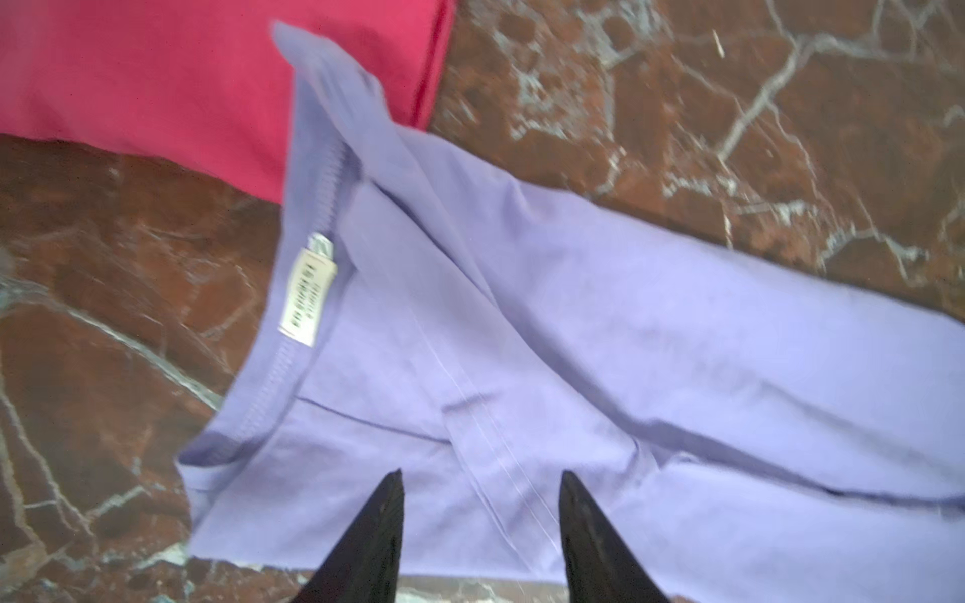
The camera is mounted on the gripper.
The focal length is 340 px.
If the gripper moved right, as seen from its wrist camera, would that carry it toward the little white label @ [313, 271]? No
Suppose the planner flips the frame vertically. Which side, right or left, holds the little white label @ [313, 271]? Left
